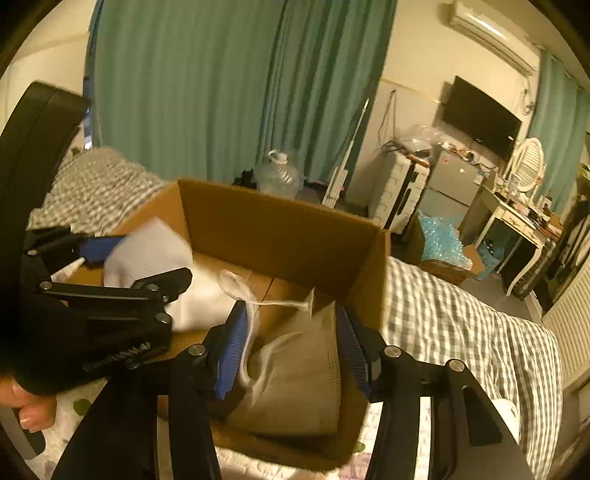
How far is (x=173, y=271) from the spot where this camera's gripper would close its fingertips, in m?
0.083

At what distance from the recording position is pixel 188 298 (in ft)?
0.537

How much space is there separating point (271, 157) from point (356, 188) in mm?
903

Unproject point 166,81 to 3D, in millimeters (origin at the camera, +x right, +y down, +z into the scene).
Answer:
(-640, -823, 766)

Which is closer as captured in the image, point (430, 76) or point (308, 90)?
point (430, 76)

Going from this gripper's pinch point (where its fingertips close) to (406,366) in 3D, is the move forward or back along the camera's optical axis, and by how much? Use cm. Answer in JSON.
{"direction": "back", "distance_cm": 6.4}

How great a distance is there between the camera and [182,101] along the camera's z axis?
944mm

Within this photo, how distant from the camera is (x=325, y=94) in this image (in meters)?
1.592

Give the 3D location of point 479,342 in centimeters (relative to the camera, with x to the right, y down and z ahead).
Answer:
(29.6, 15.1, 25.1)

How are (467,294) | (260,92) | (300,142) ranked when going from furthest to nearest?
(300,142) > (260,92) > (467,294)

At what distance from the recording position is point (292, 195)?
151.3 cm

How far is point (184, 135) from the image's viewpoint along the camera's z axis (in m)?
1.098

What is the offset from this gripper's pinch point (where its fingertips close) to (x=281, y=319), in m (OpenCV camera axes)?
(-0.014, 0.038, 0.097)

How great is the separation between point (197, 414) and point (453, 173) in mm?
1711

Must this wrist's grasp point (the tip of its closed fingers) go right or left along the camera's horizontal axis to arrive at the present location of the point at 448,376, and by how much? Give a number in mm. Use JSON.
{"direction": "right", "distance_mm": 53}

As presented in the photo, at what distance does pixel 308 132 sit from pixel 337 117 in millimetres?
297

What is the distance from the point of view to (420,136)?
1.299 m

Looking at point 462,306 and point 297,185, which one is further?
point 297,185

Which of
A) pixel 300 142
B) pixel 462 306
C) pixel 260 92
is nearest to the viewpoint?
pixel 462 306

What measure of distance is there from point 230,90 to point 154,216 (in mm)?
1510

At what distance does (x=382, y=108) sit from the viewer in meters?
1.480

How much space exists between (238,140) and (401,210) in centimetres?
135.9

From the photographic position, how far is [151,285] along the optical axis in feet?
0.347

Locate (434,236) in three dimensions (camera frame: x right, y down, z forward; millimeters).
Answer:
(823, -68, 1160)

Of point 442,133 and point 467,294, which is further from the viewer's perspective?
point 442,133

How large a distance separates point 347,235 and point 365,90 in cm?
190.3

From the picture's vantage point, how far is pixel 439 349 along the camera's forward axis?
233 millimetres
